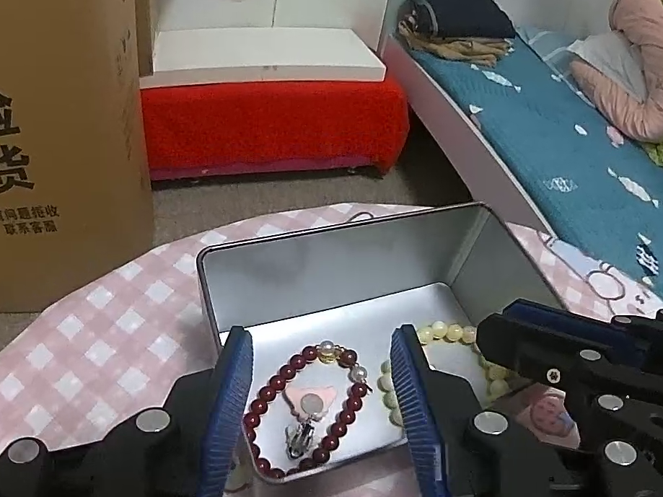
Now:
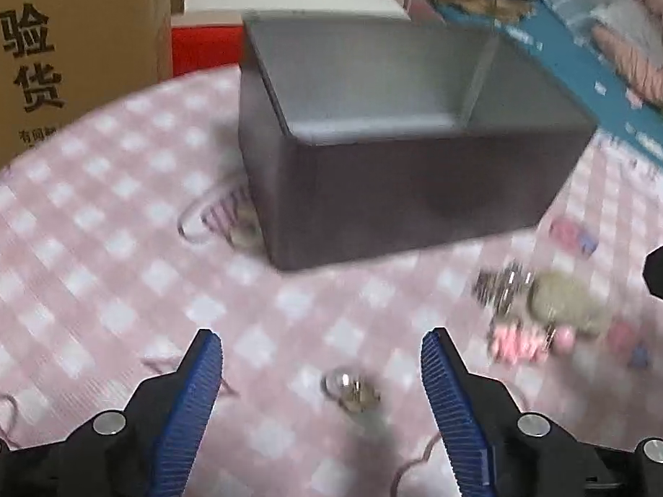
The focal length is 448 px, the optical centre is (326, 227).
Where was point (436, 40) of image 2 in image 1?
[418, 234]
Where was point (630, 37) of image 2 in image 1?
[609, 71]
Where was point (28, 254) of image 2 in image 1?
hidden
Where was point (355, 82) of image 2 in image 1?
[329, 286]
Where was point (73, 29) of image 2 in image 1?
[38, 112]
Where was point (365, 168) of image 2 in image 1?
[341, 476]
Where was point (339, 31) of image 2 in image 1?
[309, 250]
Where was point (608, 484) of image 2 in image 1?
on the gripper
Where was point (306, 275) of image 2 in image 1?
out of view
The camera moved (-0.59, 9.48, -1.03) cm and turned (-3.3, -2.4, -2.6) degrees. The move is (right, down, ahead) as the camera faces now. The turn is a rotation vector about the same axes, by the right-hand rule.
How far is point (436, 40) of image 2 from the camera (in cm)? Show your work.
Same point in image 1: (418, 234)
Lens distortion: too large to triangulate
Depth ~ 22.3 cm
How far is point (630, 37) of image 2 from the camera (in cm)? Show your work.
Same point in image 1: (609, 71)
Lens distortion: too large to triangulate
Depth ~ 115.0 cm
